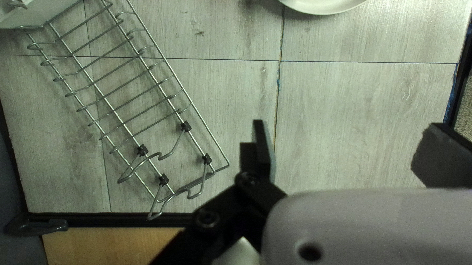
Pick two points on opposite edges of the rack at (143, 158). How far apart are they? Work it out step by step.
Physical size: about 17.7 cm
Opposite edges: (87, 125), (172, 68)
Size in the image = sqrt((172 - 87)^2 + (125 - 68)^2) = 102 px
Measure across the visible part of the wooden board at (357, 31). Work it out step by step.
Physical size: about 30.2 cm
Opposite edges: (284, 31), (465, 31)
Size in the image = 465 - 284 = 181 px
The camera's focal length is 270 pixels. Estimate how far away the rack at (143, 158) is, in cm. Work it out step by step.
Depth = focal length * physical size / size in the image = 270 * 17.7 / 102 = 46.9 cm
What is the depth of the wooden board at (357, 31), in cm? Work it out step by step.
Depth = focal length * physical size / size in the image = 270 * 30.2 / 181 = 45.0 cm
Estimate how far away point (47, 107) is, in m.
0.45
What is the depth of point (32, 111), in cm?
45.0
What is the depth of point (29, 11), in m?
0.33
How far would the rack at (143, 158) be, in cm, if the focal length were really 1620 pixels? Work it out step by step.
Depth = focal length * physical size / size in the image = 1620 * 17.7 / 102 = 281.1 cm
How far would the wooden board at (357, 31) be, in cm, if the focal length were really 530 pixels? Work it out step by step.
Depth = focal length * physical size / size in the image = 530 * 30.2 / 181 = 88.4 cm
